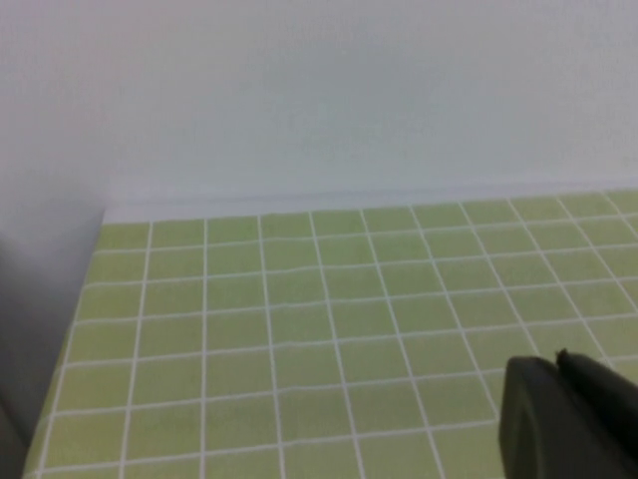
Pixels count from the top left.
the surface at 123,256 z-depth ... 615 mm.
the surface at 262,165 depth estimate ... 669 mm.
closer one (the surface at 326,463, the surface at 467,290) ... The surface at 326,463.
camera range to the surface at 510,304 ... 574 mm.
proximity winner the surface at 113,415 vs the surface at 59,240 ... The surface at 113,415.
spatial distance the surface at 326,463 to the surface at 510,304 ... 247 mm.
